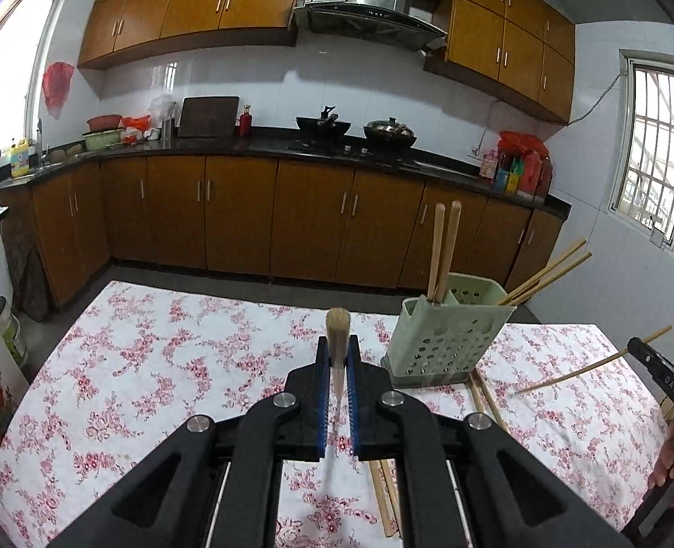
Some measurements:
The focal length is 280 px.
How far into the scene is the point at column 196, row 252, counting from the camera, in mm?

1442 mm

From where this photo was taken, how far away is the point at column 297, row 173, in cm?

128.0 cm

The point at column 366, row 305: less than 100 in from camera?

Yes

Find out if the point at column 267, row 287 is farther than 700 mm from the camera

Yes

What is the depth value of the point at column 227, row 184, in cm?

126.8 cm

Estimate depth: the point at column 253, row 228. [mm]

1403 mm

